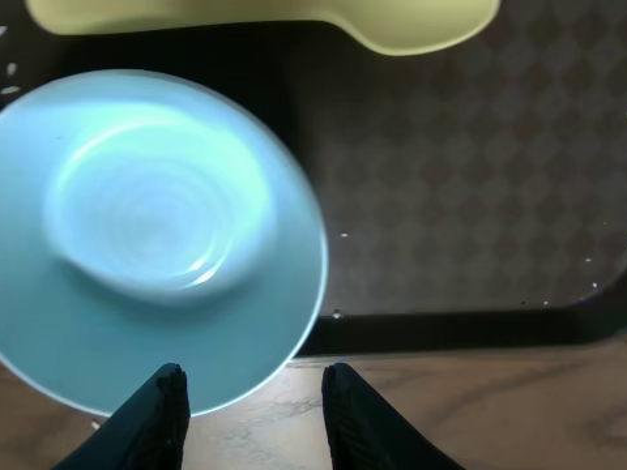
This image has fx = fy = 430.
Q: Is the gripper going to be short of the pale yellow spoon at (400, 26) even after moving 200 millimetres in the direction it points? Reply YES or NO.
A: NO
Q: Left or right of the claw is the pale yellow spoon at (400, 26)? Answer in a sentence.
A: To bring the tool in line with the pale yellow spoon at (400, 26), nudge it right.
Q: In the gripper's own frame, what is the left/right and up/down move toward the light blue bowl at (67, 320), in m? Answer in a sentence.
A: In the end effector's frame, pointing the fingers straight at the light blue bowl at (67, 320) calls for a shift of 0.072 metres left and 0.032 metres down.
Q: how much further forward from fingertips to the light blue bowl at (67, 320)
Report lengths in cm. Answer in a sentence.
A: The gripper's remaining advance to be level with the light blue bowl at (67, 320) is 6.5 centimetres.
